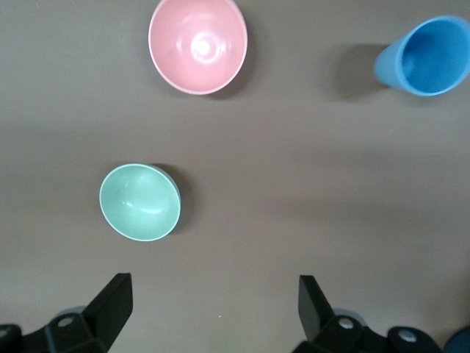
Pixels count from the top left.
Seen from the wrist camera, if the blue cup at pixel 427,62 were carried over to a box held by the gripper, which way would the blue cup move, left or right?
left

Suppose someone nudged the blue cup farther from the gripper. In the camera's view, would it shift right or left?
right

If the wrist turned the camera toward the green bowl at pixel 139,195, would it be turning right or left?
left

